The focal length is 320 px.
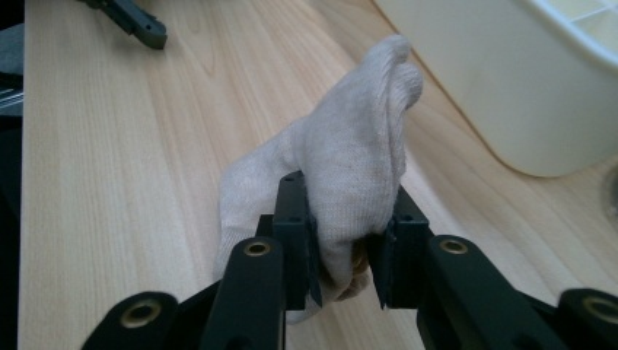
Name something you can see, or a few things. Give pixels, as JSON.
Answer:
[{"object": "cream sock", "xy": [343, 153]}]

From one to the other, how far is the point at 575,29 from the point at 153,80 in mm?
226

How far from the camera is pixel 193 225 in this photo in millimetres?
165

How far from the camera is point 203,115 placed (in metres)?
0.199

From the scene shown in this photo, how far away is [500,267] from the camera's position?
0.475 ft

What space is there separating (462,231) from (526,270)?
0.102ft

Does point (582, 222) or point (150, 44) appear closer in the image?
point (582, 222)

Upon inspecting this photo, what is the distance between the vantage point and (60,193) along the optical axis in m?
0.180

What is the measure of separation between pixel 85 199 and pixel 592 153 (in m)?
0.253

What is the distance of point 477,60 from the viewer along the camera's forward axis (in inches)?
6.02

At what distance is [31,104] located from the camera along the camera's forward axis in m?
0.216

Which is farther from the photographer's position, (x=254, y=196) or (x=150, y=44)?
(x=150, y=44)

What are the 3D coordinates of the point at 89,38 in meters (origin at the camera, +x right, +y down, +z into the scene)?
(-0.170, -0.106, 0.244)

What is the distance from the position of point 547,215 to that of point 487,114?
5.7 centimetres

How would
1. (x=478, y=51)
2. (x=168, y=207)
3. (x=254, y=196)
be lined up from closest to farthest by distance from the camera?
(x=254, y=196)
(x=478, y=51)
(x=168, y=207)

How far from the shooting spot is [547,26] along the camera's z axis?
111 millimetres

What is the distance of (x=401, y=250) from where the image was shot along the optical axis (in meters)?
0.073

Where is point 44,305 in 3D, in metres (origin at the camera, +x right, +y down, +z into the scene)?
(-0.127, 0.063, 0.151)
